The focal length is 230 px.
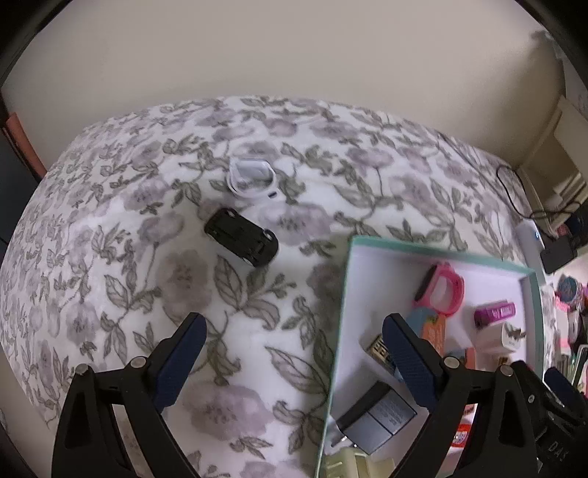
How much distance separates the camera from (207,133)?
1.033 feet

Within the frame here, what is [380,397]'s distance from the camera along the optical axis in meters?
0.13

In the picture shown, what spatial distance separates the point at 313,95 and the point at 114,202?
39.7 centimetres

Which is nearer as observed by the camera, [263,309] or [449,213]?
[263,309]

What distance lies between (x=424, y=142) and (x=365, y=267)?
285 millimetres

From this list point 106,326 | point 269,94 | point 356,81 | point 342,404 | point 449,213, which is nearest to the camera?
point 342,404

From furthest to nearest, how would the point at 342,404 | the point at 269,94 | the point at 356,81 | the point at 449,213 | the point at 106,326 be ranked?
the point at 269,94
the point at 356,81
the point at 449,213
the point at 106,326
the point at 342,404

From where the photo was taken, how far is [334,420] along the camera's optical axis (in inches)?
5.85

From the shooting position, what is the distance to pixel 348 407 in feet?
0.50

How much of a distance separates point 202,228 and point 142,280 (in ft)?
0.29

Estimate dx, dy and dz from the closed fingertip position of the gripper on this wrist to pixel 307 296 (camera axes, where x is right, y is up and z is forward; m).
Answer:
(0.013, -0.005, 0.071)

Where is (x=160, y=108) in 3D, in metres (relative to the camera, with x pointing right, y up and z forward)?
(-0.314, 0.343, 0.386)

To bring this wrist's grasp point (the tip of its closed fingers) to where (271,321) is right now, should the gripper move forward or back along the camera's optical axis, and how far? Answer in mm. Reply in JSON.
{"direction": "forward", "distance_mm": 60}

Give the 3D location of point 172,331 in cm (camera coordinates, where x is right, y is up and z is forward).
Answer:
(-11.4, -7.5, 18.2)

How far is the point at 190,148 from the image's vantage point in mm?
298

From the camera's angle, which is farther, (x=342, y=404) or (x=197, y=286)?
(x=197, y=286)

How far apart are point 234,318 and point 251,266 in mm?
52

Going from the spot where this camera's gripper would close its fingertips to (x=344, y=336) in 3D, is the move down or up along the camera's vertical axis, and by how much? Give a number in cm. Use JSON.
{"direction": "down", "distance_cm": 3.8}

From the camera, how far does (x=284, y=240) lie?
0.23 meters

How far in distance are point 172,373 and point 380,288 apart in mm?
185

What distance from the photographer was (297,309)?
196 millimetres

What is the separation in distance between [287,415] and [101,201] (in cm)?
38.7

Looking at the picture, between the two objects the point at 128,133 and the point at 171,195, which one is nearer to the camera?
the point at 171,195

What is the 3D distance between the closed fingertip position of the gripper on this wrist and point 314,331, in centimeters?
6.8

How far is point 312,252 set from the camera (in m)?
0.22

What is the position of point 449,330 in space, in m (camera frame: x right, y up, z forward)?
(0.158, -0.079, 0.179)

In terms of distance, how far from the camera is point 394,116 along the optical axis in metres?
0.35
